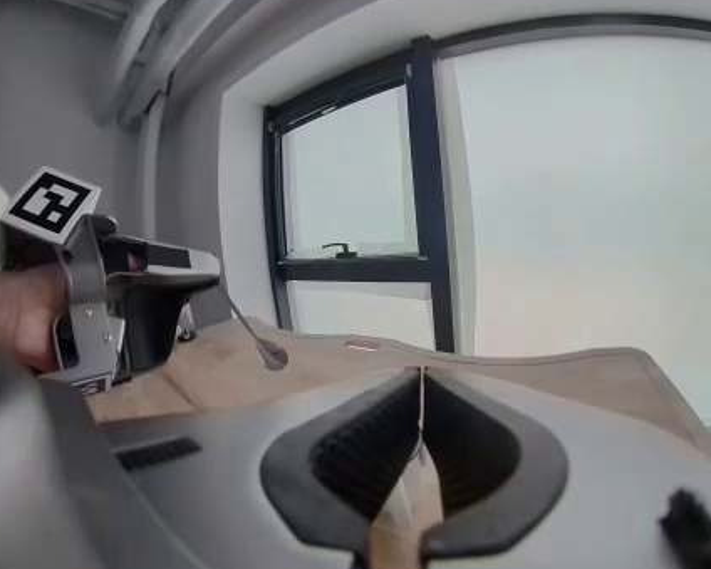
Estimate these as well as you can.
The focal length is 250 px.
**Question:** Would you say the spot at (639, 354) or the spot at (381, 143) is farther from the camera?
**Answer:** spot at (381, 143)

**Question:** Depth of the spot at (451, 98) from the viewer? (Unit: centimetres)
**Answer:** 74.7

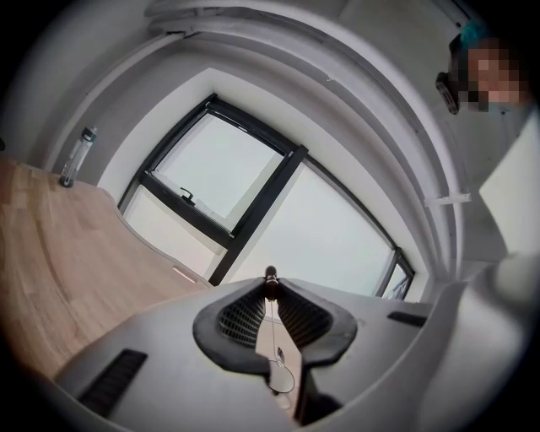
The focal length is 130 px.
**Question:** Would you say the spot at (180, 274) or the spot at (193, 242) is farther from the camera?
**Answer:** spot at (193, 242)

**Question:** Depth of the spot at (158, 262) from the viewer? (Unit: centimetres)
**Answer:** 36.9

